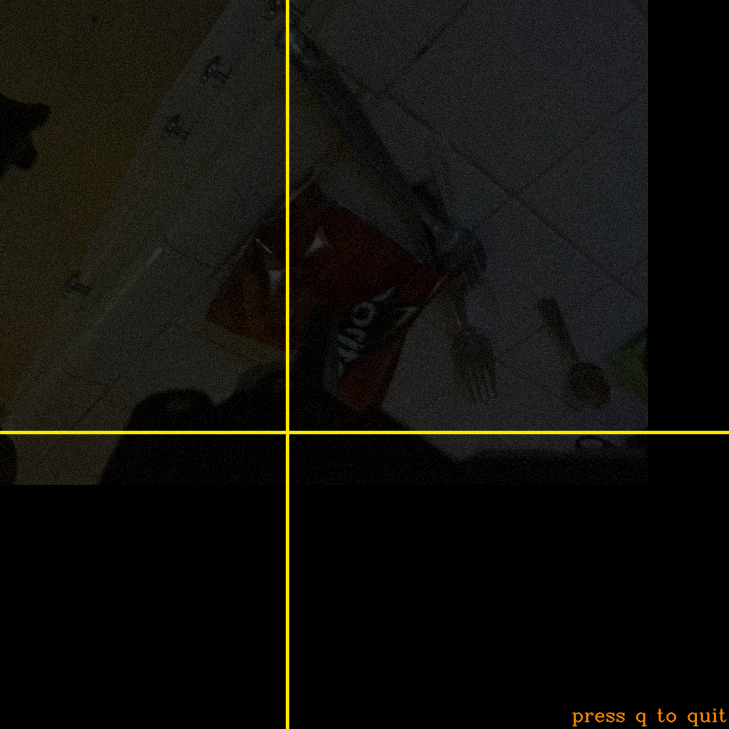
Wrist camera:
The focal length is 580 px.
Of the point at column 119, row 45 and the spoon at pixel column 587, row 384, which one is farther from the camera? point at column 119, row 45
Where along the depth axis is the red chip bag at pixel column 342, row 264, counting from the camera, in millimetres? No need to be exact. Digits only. 324
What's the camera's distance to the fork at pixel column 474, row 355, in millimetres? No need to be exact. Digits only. 424
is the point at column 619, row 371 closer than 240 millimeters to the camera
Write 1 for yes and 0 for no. 0
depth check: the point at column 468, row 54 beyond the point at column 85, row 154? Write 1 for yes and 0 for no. 0
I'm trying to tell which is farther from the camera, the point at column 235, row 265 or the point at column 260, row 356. point at column 260, row 356
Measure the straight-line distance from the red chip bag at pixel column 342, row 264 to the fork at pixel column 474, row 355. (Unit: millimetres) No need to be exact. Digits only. 160
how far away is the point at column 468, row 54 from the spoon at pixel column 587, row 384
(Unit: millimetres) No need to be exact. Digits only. 294
